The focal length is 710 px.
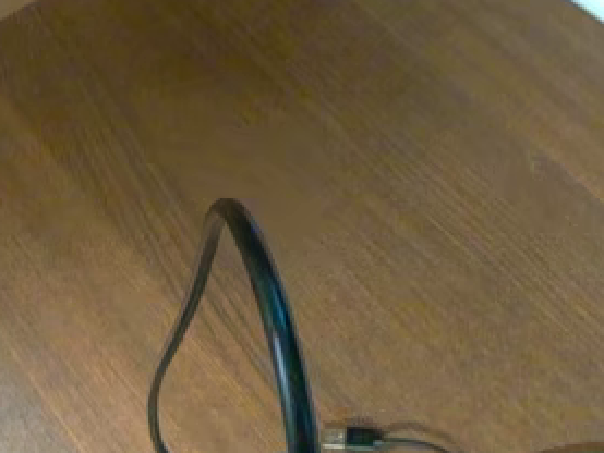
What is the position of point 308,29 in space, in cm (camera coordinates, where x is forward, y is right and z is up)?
(59.1, 0.6, 16.3)

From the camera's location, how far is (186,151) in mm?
527

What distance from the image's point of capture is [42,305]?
0.46m

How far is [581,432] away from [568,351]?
52 mm

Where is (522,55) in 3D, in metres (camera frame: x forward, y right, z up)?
(0.577, 0.181, 0.140)

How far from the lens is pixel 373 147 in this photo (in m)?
0.53

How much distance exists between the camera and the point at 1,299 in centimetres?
46.6

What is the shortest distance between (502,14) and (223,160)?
0.28 metres

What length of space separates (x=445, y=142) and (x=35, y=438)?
34.4 centimetres

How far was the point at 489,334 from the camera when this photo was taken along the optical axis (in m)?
0.45

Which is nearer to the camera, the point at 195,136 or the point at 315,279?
the point at 315,279

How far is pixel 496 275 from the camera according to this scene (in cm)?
47.4

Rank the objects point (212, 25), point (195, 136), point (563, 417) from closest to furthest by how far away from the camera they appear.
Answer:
point (563, 417)
point (195, 136)
point (212, 25)

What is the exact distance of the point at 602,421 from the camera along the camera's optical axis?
42.3cm

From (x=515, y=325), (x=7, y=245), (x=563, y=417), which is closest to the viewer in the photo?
(x=563, y=417)

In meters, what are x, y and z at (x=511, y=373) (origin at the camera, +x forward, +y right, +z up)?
(0.439, 0.132, -0.093)

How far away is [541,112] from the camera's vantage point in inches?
21.49

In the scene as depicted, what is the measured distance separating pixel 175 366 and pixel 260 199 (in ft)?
0.44

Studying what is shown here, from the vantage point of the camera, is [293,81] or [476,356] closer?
[476,356]

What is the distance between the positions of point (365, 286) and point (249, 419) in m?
0.12

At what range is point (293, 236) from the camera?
490 millimetres

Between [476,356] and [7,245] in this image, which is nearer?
[476,356]

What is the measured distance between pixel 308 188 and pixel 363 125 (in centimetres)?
7.1
